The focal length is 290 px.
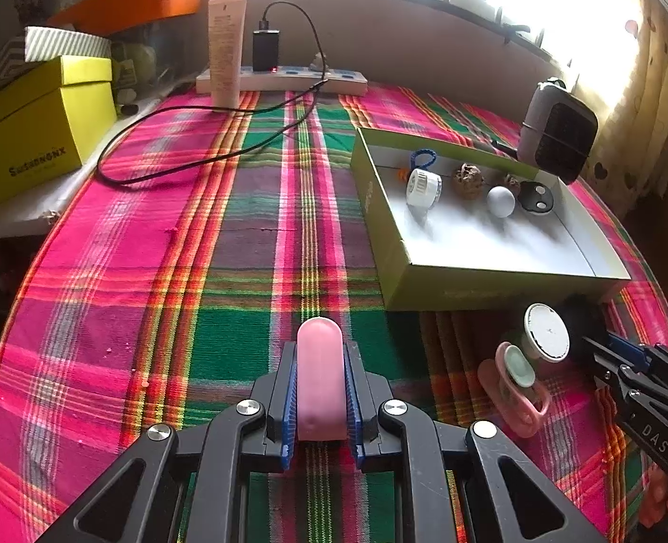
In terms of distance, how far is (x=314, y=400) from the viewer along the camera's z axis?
0.097m

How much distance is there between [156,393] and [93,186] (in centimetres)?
20.2

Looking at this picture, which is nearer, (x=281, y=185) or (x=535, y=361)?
(x=535, y=361)

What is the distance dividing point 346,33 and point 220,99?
352 millimetres

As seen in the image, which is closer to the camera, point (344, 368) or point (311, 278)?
point (344, 368)

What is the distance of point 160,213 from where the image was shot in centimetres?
17.3

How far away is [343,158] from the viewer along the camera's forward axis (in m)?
0.239

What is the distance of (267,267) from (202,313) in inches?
1.71

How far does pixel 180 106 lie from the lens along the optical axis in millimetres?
305

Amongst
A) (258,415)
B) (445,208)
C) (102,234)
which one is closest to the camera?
(258,415)

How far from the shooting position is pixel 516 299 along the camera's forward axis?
0.148m

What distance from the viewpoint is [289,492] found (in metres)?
0.089

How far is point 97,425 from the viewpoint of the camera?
86 millimetres

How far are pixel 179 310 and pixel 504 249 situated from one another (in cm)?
22.0

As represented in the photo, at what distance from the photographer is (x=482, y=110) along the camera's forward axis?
0.505 metres

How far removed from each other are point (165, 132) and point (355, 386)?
0.309 metres

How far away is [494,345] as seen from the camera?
144 millimetres

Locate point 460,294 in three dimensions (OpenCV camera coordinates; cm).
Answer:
(6.5, 1.2, 13.8)

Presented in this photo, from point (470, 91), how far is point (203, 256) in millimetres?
674

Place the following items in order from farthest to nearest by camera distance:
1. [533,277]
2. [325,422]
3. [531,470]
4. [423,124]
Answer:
[423,124] > [533,277] > [325,422] > [531,470]

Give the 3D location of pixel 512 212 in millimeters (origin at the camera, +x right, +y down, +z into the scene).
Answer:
(167, -55, 233)

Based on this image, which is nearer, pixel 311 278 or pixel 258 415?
pixel 258 415

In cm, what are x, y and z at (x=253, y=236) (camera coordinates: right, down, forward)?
(-4.8, -2.1, 17.0)
